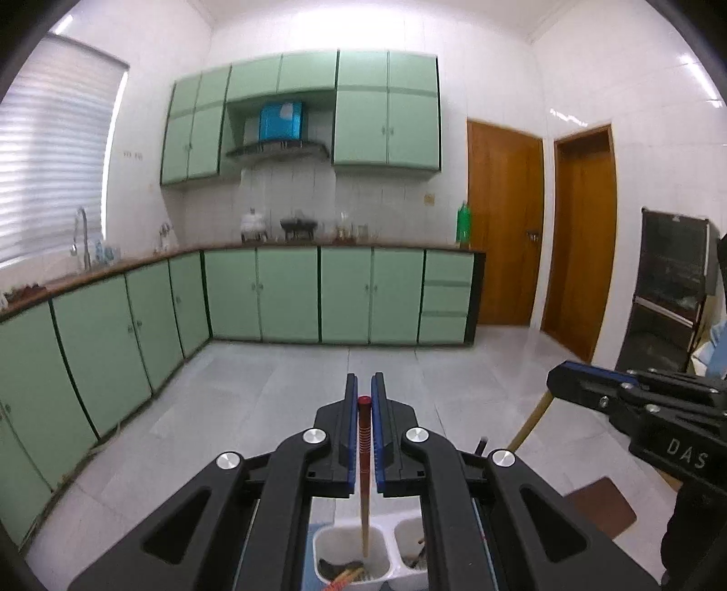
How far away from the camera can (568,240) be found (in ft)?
7.074

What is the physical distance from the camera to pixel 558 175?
199.2 centimetres

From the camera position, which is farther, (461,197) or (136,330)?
(461,197)

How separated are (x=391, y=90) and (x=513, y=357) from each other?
7.343ft

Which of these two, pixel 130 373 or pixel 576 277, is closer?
pixel 130 373

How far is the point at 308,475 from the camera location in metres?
0.066

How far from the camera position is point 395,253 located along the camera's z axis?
187.3 centimetres

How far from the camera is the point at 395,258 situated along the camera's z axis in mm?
1883

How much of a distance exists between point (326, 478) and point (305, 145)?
6.857ft

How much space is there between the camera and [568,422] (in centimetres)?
114.9

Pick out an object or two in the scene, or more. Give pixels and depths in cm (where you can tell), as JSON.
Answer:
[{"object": "brown stool", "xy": [599, 505]}, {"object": "white two-cell holder", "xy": [390, 539], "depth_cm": 20.6}, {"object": "red-topped chopstick", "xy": [364, 463]}]

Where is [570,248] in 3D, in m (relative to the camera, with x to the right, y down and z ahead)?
(2.039, -0.596, 2.136)

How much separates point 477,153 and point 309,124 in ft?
5.006

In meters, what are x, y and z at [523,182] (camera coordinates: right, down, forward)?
(1.545, -1.231, 2.168)

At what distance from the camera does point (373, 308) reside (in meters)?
1.994

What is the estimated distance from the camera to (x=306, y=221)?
2.008 m

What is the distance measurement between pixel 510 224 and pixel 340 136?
5.663 feet
